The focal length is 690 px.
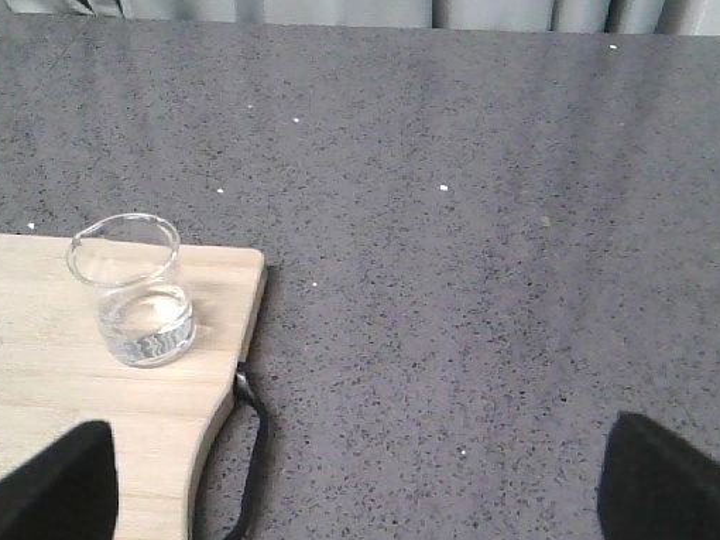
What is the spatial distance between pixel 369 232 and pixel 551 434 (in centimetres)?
17.3

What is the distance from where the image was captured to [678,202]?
18.14 inches

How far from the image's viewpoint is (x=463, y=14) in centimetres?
65.2

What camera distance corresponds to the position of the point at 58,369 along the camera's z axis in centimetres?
33.8

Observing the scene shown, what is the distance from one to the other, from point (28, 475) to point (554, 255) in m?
0.371

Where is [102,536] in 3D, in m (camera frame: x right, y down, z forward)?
(-0.035, 0.036, 0.095)

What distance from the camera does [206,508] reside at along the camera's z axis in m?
0.304

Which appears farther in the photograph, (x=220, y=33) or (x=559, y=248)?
(x=220, y=33)

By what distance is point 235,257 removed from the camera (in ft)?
1.293

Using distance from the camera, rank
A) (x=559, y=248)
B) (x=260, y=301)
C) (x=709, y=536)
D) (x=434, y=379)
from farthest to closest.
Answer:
(x=559, y=248) → (x=260, y=301) → (x=434, y=379) → (x=709, y=536)

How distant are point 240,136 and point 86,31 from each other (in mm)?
233

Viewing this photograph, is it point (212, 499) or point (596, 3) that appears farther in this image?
point (596, 3)

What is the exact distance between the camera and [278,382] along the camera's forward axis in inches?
13.93

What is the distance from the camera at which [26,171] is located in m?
0.488

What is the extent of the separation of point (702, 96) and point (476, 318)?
32.0 cm

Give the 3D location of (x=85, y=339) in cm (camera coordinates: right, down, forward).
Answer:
(-13.8, 3.5, 35.2)

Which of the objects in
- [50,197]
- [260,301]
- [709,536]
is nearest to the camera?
[709,536]

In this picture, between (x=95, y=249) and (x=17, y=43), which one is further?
(x=17, y=43)

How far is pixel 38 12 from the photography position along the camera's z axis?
67.1 centimetres

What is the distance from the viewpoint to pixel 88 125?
1.742ft

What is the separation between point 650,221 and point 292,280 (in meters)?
0.234

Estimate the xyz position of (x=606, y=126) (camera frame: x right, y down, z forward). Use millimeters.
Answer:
(188, -109, 529)

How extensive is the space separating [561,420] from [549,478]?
1.30 inches
